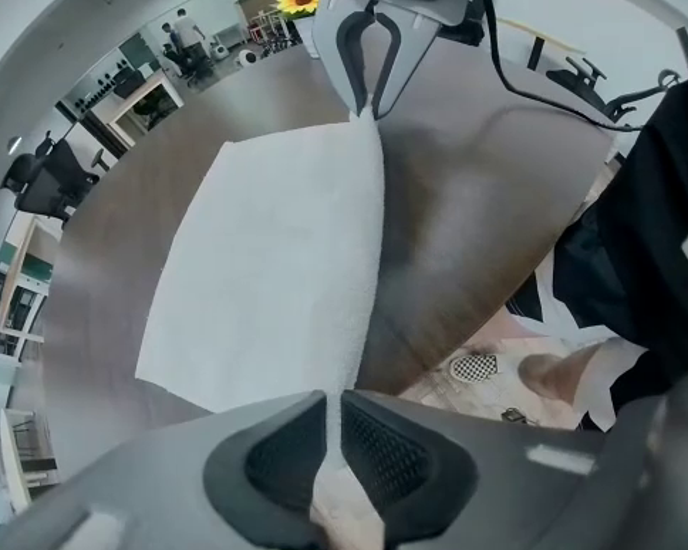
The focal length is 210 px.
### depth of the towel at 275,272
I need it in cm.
15.1 centimetres

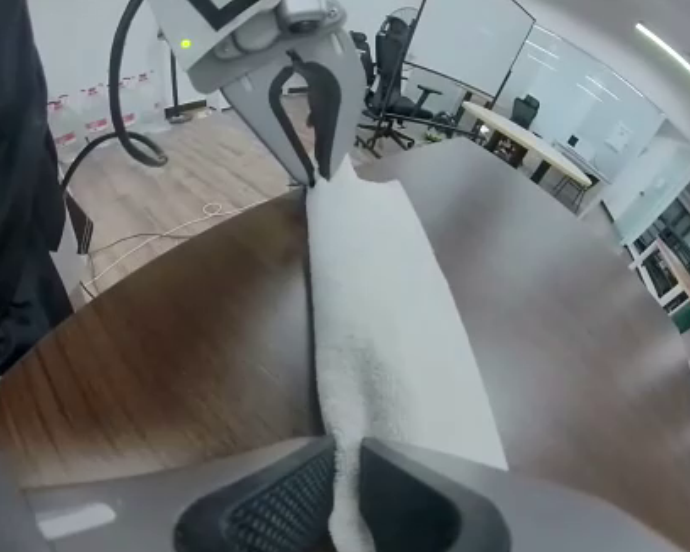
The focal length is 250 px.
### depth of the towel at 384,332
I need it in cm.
13.7 centimetres

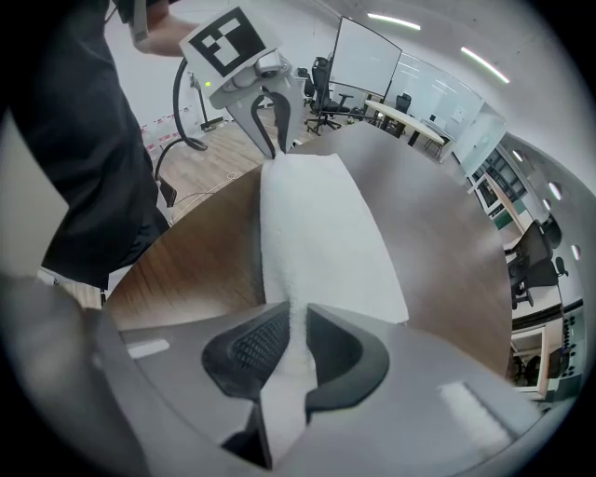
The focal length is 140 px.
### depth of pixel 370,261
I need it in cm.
14.4 centimetres

